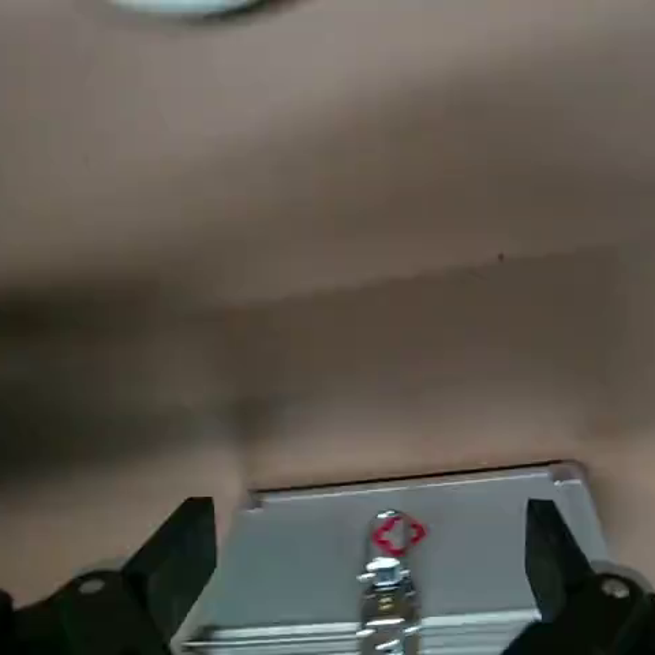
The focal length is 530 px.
1. Please report the distance between the lens and the metal latch @ (389, 597).
[A] 2.168m
[B] 0.563m
[C] 1.105m
[D] 0.287m
D
2. In camera terms, does the TCP go up or down to point at the metal latch @ (389, 597)?
[A] down
[B] up
A
